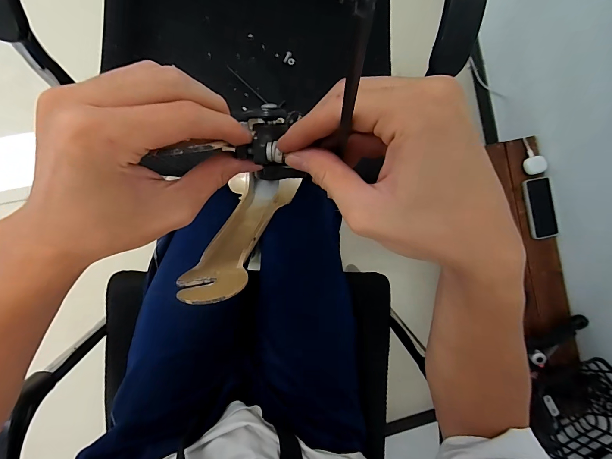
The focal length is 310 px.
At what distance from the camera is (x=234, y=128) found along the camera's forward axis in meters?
0.173

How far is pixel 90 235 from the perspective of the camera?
156 millimetres

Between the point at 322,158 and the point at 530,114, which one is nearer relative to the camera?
the point at 322,158

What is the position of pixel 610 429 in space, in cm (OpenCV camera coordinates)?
(74.2, 48.8, 76.0)

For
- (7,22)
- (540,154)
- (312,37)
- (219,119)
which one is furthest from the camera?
(540,154)

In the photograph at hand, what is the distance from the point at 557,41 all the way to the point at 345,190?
936mm

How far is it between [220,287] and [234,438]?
0.272 metres

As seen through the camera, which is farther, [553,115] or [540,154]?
[540,154]

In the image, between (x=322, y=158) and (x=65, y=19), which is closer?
(x=322, y=158)

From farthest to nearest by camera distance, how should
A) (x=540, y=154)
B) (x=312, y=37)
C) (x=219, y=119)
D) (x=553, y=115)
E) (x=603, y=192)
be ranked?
1. (x=540, y=154)
2. (x=553, y=115)
3. (x=603, y=192)
4. (x=312, y=37)
5. (x=219, y=119)

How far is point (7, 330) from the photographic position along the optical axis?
0.167 metres

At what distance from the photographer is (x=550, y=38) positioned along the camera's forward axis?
2.528 feet

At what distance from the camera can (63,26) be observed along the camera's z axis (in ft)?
3.022

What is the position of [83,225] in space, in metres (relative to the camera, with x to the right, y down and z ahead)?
(-0.108, -0.002, 0.151)

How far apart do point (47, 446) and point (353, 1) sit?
139.3cm

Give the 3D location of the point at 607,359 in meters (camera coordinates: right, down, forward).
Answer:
(0.714, 0.309, 0.738)

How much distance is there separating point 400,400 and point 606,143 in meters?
0.648

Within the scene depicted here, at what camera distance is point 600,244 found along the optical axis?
0.662 meters

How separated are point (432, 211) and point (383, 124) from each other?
0.045m

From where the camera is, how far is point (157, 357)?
40.3cm

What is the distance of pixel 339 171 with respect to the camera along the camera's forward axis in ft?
0.556

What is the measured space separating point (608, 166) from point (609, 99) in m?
0.135

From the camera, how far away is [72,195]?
14.2 centimetres
